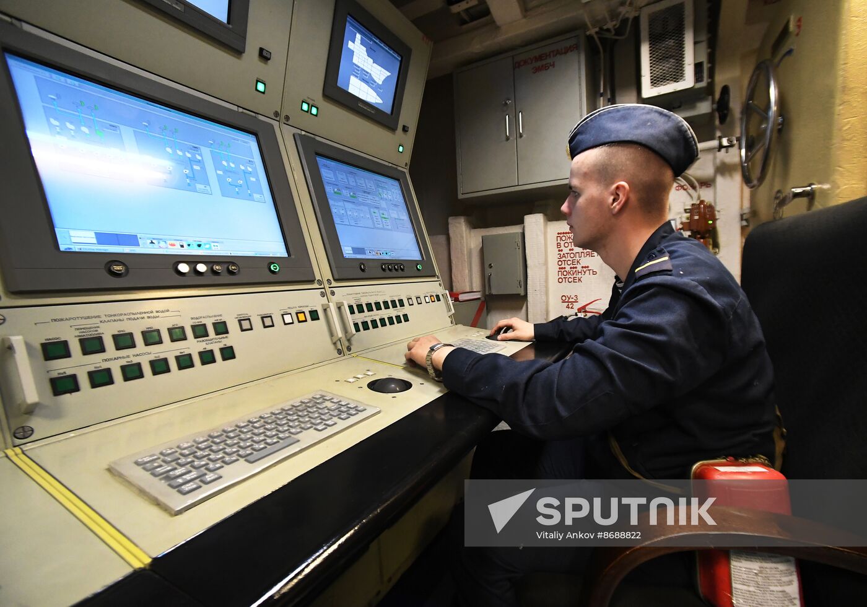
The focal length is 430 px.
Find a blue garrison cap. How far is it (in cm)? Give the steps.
Location: (638, 131)
Edges: (576, 126), (697, 141)
Size in pixels = sqrt((697 - 576)^2 + (141 - 126)^2) = 122 px
Physical size ≈ 23.8 cm
Depth = focal length * physical size / size in pixels = 430 * 23.8 / 122 = 83.9 cm
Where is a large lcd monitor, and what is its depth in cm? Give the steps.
Location: (364, 213)
Edges: (300, 134), (409, 275)
Size in pixels = sqrt((409 - 300)^2 + (275 - 134)^2) = 178 px
Physical size ≈ 49.3 cm
Depth = focal length * physical size / size in pixels = 430 * 49.3 / 178 = 119.1 cm
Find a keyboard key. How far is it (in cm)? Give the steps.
Location: (270, 450)
Edges: (244, 461), (297, 439)
Size in pixels = sqrt((297 - 244)^2 + (461 - 439)^2) = 57 px
Physical size ≈ 7.2 cm
Depth = focal length * physical size / size in pixels = 430 * 7.2 / 57 = 54.3 cm
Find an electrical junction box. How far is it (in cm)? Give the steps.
Location: (505, 264)
Edges: (502, 234), (507, 294)
Size in pixels = sqrt((507 - 502)^2 + (294 - 234)^2) = 60 px
Physical size ≈ 27.0 cm
Depth = focal length * physical size / size in pixels = 430 * 27.0 / 60 = 193.5 cm
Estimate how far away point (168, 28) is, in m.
0.824
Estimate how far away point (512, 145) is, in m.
1.726
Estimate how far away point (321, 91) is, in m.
1.125
